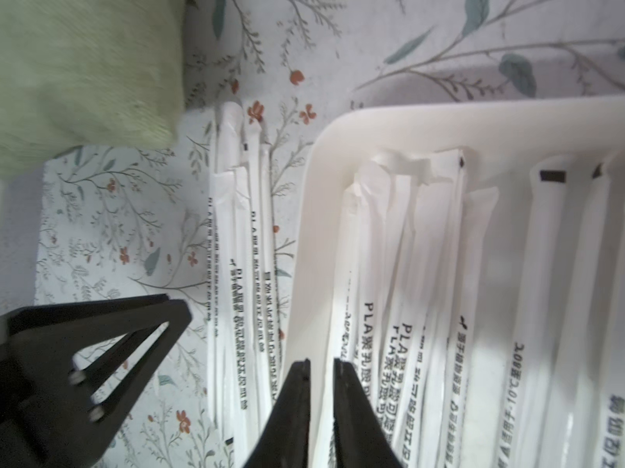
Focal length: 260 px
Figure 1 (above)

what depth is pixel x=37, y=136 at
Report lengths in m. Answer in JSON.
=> {"result_m": 0.189}
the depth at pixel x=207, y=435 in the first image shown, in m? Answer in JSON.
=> {"result_m": 0.222}
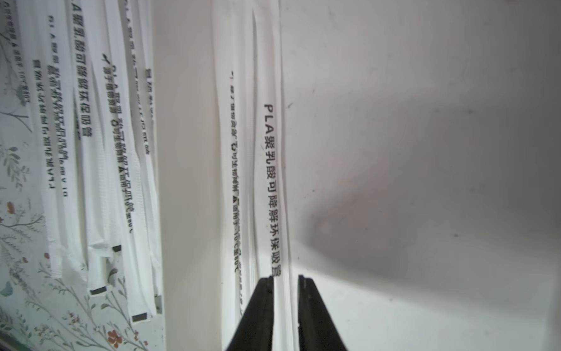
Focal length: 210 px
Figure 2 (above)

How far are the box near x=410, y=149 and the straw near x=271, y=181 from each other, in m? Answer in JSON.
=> {"result_m": 0.072}
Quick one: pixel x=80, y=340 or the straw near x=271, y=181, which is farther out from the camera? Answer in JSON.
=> {"result": "pixel x=80, y=340"}
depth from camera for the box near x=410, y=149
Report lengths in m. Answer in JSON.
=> {"result_m": 0.100}
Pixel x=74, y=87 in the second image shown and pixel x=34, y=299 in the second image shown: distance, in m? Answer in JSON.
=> {"result_m": 0.215}
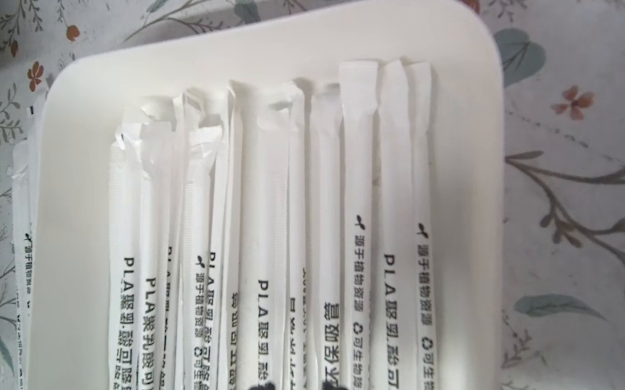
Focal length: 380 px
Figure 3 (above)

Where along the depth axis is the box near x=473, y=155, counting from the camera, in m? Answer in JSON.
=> {"result_m": 0.142}
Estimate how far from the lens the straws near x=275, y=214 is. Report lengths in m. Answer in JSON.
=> {"result_m": 0.165}
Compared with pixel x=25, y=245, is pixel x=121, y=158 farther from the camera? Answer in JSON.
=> {"result": false}
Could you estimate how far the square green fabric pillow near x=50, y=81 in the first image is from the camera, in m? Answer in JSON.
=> {"result_m": 0.129}
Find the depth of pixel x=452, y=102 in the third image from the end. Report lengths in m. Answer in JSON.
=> {"result_m": 0.129}
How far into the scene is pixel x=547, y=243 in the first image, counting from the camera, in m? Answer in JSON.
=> {"result_m": 0.108}
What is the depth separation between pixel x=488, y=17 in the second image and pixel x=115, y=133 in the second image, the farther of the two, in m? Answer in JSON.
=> {"result_m": 0.058}
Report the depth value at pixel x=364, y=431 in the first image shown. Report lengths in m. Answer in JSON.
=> {"result_m": 0.065}
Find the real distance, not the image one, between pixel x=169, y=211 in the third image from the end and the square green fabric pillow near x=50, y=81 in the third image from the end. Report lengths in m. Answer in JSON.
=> {"result_m": 0.128}
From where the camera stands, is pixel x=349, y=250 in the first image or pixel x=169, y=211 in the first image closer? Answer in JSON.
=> {"result": "pixel x=349, y=250 in the first image"}
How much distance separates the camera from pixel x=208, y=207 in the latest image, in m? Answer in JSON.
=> {"result_m": 0.174}
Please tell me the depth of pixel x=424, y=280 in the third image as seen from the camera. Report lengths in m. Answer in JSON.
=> {"result_m": 0.143}
